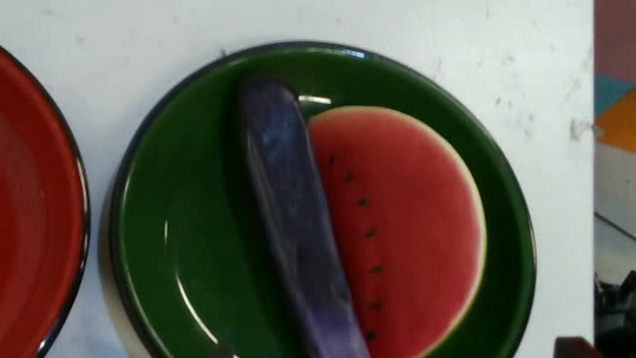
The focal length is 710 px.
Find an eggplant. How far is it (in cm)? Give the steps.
Location: (275, 142)
Edge pixels: (278, 271), (337, 253)
Apparent size = √((337 − 278)² + (271 − 253)²) = 62 px
Physical size ≈ 3.0 cm
Distance = focal length × physical size / apparent size = 710 × 3.0 / 62 = 34.4 cm
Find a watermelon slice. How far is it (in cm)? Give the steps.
Location: (404, 200)
Edge pixels: (380, 107), (439, 344)
Apparent size = √((439 − 380)² + (344 − 107)²) = 244 px
Physical size ≈ 12.8 cm
Distance = focal length × physical size / apparent size = 710 × 12.8 / 244 = 37.2 cm
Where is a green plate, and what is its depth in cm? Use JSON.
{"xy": [194, 271], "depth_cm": 37.2}
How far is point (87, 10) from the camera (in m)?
0.424
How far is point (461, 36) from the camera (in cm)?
46.4
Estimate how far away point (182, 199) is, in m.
0.383
